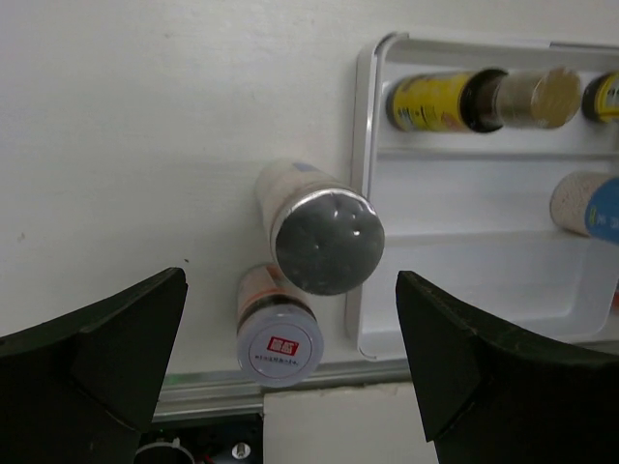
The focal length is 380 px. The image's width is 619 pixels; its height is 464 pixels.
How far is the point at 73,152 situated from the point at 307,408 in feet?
1.050

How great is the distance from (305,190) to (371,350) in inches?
8.48

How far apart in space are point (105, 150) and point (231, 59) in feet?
0.397

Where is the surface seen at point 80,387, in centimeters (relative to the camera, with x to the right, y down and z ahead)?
(-4.9, 3.3, 8.3)

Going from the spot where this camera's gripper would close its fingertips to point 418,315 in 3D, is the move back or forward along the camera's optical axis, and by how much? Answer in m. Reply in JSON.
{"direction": "back", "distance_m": 0.028}

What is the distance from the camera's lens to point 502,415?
70 mm

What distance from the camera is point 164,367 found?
0.435ft

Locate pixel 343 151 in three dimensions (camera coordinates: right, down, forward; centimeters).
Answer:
(3.6, -7.3, 32.7)

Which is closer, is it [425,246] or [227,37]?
[227,37]

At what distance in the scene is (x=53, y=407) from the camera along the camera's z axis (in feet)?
0.242

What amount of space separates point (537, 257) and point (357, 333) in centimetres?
20.9

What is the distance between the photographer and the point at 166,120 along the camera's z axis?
0.297m

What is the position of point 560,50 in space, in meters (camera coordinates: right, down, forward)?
(0.204, -0.146, 0.296)

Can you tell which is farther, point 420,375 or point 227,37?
point 227,37

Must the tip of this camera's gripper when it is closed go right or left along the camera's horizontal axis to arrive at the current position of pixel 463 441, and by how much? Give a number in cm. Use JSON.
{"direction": "right", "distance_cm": 4.3}

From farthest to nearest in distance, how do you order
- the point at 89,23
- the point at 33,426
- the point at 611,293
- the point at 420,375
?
1. the point at 611,293
2. the point at 89,23
3. the point at 420,375
4. the point at 33,426

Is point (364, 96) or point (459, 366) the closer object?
point (459, 366)

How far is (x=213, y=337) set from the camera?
35.7 centimetres

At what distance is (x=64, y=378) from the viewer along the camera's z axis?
0.253 feet

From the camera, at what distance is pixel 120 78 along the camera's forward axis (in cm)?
28.3

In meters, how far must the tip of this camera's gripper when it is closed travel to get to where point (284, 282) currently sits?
0.157

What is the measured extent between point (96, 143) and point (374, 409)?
369 mm

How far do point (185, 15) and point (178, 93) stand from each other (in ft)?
0.181

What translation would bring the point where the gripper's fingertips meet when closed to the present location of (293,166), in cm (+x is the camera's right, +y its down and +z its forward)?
(-0.1, -6.6, 12.0)

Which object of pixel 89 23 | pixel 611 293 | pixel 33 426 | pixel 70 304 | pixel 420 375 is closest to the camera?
pixel 33 426

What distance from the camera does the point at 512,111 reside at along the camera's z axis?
18.4 centimetres

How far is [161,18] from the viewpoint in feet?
0.908
